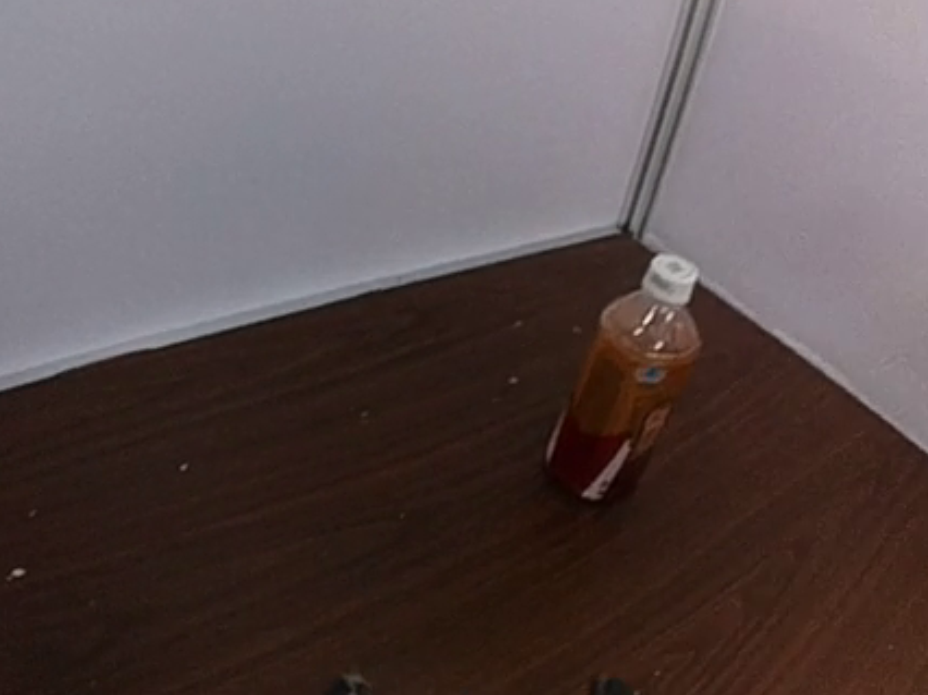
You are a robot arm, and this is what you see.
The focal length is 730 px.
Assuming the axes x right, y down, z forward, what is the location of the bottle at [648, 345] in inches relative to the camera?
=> (4.4, 0.3, 17.6)
